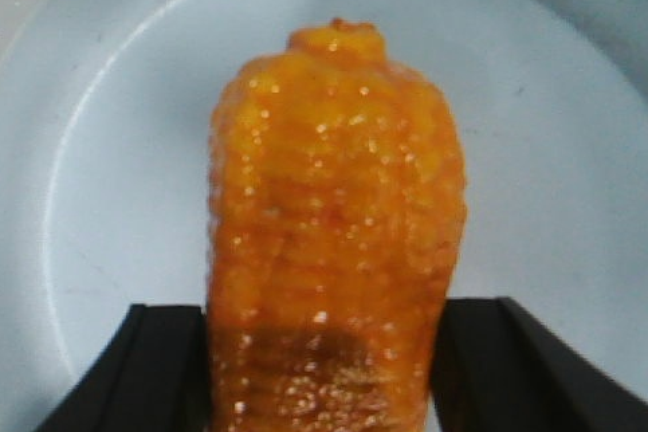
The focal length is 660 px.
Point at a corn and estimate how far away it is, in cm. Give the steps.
Position in the image: (337, 165)
Opposite edges: (212, 264), (452, 269)
Size in the image = √((452 − 212)² + (269 − 264)²) = 240 px
Physical size ≈ 3.8 cm
Depth = focal length × physical size ÷ size in the image = 660 × 3.8 ÷ 240 = 10.4 cm
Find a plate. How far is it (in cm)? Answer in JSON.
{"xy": [597, 102], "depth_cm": 14.2}
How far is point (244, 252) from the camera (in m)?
0.100
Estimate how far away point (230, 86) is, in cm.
10.6
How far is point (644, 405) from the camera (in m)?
0.080
